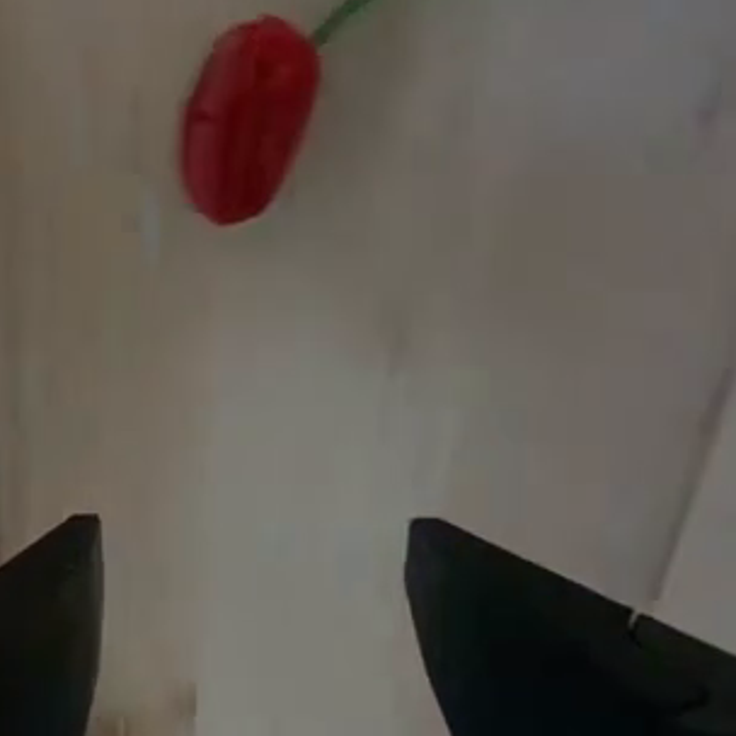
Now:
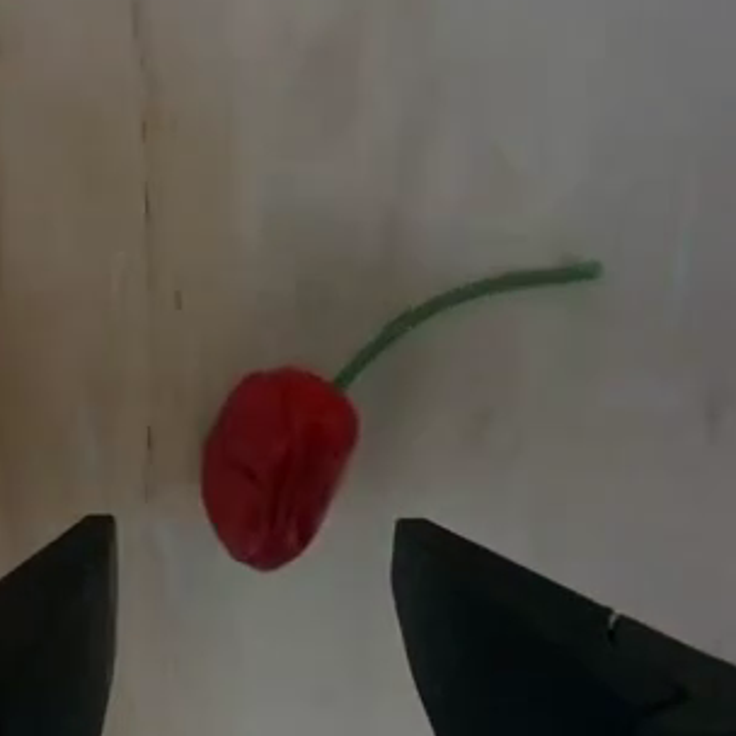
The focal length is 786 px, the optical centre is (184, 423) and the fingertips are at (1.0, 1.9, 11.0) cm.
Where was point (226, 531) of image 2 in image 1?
[190, 186]
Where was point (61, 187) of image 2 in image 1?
out of view
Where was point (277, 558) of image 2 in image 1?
[233, 212]
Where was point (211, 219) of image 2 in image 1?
out of view
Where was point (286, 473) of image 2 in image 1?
[241, 108]
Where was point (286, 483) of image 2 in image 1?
[241, 120]
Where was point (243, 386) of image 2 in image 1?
[217, 42]
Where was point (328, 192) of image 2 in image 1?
out of view
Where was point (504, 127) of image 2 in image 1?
out of view
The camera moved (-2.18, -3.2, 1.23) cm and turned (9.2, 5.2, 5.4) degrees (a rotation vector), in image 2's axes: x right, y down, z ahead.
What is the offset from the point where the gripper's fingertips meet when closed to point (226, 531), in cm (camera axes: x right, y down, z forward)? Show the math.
Same point in image 1: (190, 186)
Lens distortion: small
Without the rotation = (190, 186) rotated by (-9.2, -5.2, -5.4) degrees = (104, 321)
Shift in y = 321 − 531 = -210 px
Pixels from centre = 321 − 423 = -102 px
Depth = (focal length × move down − pixels from centre × move ahead) / shift = (786 × (-3.2) − (-102) × 1.23) / (-210) = (-2515.2 − (-125.46)) / (-210) = -2389.74 / (-210) = 11.4 cm
Right of the camera = (x − centre x) × depth / focal length = (226 − 184) × 11.4 / 786 = 0.6 cm
Down from the camera = (y − centre y) × depth / focal length = (531 − 423) × 11.4 / 786 = 1.6 cm
From the fingertips = (right, down, depth) − fingertips = (0.6, 1.6, 11.4) − (1.0, 1.9, 11.0) = (-0.4, -0.3, 0.4) cm
Is that point where the fingertips would close? maybe
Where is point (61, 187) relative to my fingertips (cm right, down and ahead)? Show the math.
Same point in image 1: out of view, so can't triangulate
Estimated depth ≈ 11.1 cm
Right of the camera = (x − centre x) × depth / focal length = (61 − 184) × 11.1 / 786 = -1.7 cm
Down from the camera = (y − centre y) × depth / focal length = (187 − 423) × 11.1 / 786 = -3.3 cm
From the fingertips = (right, down, depth) − fingertips = (-1.7, -3.3, 11.1) − (1.0, 1.9, 11.0) = (-2.7, -5.2, 0.1) cm
Is that point where the fingertips would close? no
